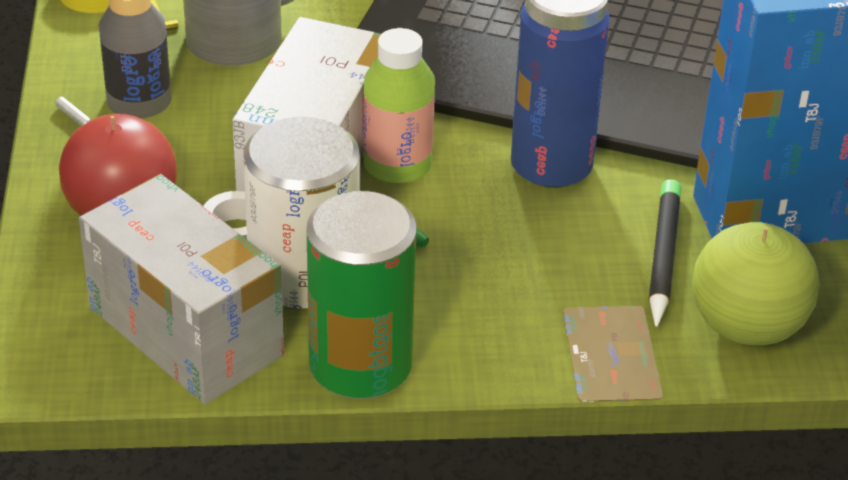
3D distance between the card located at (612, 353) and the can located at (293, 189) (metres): 0.2
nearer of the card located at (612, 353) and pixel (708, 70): card located at (612, 353)
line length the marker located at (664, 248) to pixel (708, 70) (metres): 0.2
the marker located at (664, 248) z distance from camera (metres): 1.3
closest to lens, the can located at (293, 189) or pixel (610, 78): can located at (293, 189)
